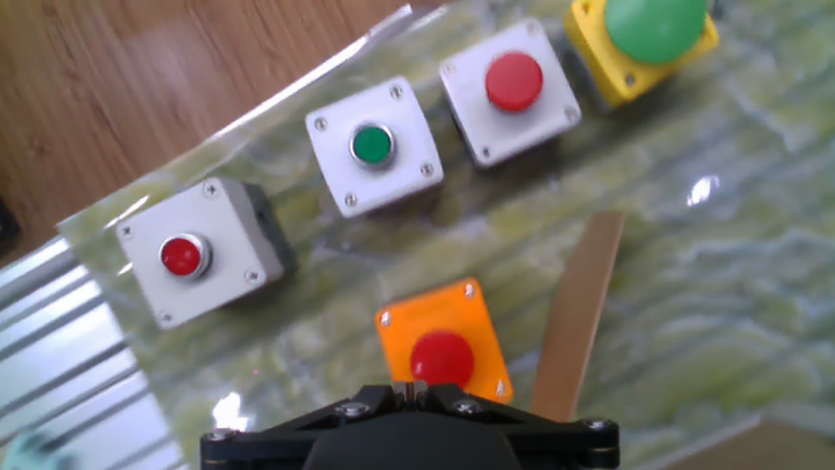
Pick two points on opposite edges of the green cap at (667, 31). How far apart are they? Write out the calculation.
Physical size ~ 5.3 cm
Edges: (608, 31), (701, 31)
Apparent size = 701 - 608 = 93 px
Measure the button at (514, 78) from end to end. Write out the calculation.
Physical size ~ 3.4 cm
Edges: (514, 52), (514, 111)
Apparent size = 111 - 52 = 59 px
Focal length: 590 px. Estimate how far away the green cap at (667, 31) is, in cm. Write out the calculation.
Distance from the camera = focal length * physical size / apparent size = 590 * 5.3 / 93 = 33.6 cm
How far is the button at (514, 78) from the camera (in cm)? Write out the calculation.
Distance from the camera = focal length * physical size / apparent size = 590 * 3.4 / 59 = 34.0 cm
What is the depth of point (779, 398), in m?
0.432
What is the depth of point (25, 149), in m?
1.362
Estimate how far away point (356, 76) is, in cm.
44.9
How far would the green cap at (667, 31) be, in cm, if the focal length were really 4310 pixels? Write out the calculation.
Distance from the camera = focal length * physical size / apparent size = 4310 * 5.3 / 93 = 245.6 cm
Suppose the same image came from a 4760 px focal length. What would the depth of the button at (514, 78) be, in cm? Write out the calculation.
Distance from the camera = focal length * physical size / apparent size = 4760 * 3.4 / 59 = 274.3 cm
